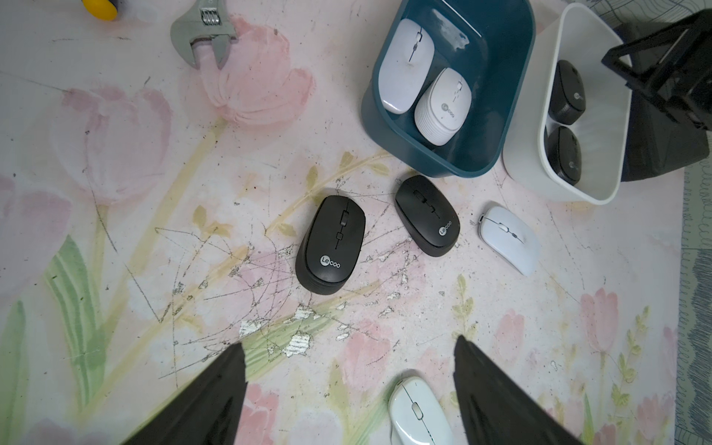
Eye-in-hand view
Measuring the gap starting at the gripper and ending at the glossy white mouse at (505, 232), which direction would the ruler point, from the camera's view, right or left? -> right
Which side of the image, right or left, is nearer to the teal storage box at (480, 33)? -> right
